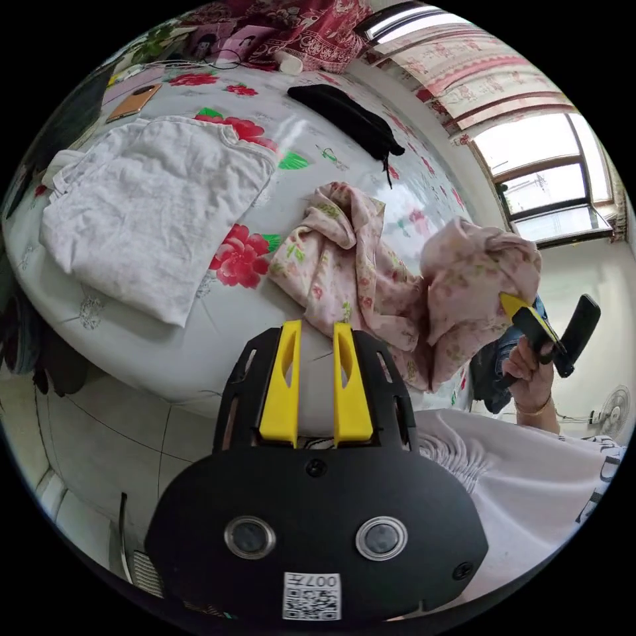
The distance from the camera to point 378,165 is 16.7 inches.
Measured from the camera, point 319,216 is 9.0 inches away.
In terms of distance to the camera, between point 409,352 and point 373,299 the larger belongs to point 409,352.
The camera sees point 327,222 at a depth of 9.1 inches.
